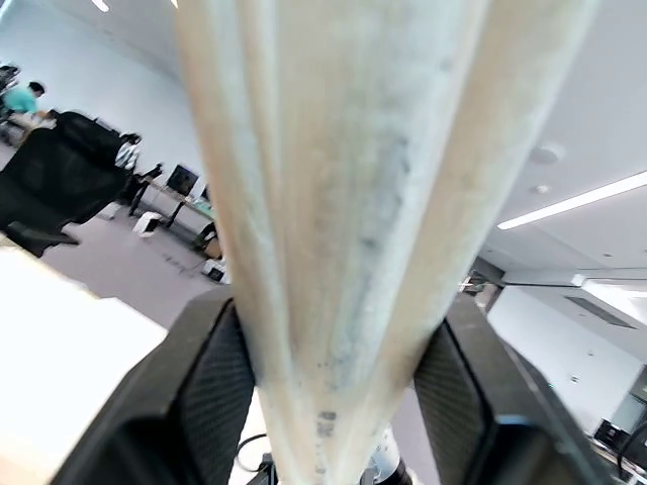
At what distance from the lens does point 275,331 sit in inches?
2.61

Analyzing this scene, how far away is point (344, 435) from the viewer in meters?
0.084

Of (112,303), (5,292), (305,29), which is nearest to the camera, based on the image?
(305,29)

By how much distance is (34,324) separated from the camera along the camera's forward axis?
1.699 ft

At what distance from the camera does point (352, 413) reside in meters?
0.079

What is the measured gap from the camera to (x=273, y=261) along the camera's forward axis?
0.056 m

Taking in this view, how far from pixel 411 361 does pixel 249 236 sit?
0.160ft

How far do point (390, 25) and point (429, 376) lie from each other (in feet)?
0.223

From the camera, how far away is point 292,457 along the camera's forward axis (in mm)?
91

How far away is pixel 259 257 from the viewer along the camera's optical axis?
0.057 metres

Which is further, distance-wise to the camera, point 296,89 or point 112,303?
point 112,303

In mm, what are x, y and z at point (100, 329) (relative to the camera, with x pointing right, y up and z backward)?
(-451, -129, -604)

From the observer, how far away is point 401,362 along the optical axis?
0.239 ft

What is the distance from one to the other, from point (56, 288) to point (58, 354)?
0.765ft

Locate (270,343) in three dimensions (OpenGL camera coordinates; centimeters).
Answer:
(-1.3, -1.8, -6.9)

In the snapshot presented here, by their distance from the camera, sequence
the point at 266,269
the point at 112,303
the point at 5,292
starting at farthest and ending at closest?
the point at 112,303
the point at 5,292
the point at 266,269

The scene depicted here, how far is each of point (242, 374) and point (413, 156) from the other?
0.064 metres

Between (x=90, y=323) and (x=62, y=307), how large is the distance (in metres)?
0.063

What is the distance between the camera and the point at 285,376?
7.5 centimetres

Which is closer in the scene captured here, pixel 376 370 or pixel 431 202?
pixel 431 202

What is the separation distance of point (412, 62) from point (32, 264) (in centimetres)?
93.2

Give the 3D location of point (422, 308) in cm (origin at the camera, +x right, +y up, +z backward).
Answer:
(1.9, -0.9, -6.3)

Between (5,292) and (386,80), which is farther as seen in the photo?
(5,292)
